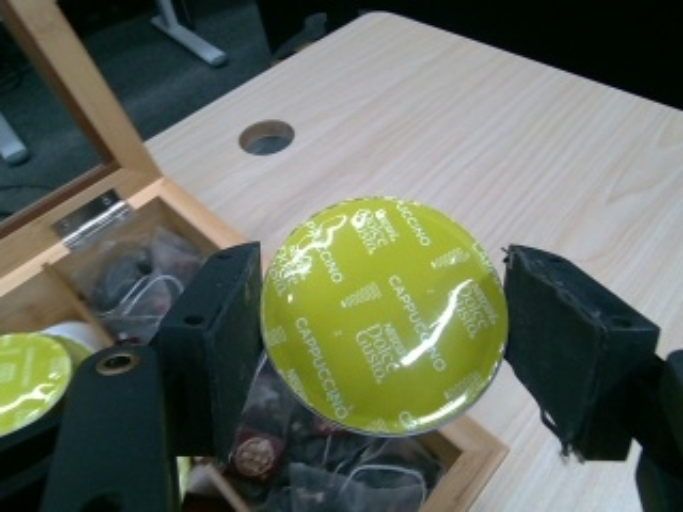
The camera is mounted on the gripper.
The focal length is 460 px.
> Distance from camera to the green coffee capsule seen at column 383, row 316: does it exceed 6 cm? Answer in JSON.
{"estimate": true}
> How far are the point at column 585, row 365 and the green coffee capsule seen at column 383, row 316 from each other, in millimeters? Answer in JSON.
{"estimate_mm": 33}
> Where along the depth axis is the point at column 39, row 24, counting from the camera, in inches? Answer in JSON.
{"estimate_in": 8.7}
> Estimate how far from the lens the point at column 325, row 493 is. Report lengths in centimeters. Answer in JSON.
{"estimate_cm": 18.8}
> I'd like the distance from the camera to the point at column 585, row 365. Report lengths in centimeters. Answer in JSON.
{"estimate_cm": 7.0}
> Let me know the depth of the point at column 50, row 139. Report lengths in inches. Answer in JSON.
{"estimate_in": 61.7}
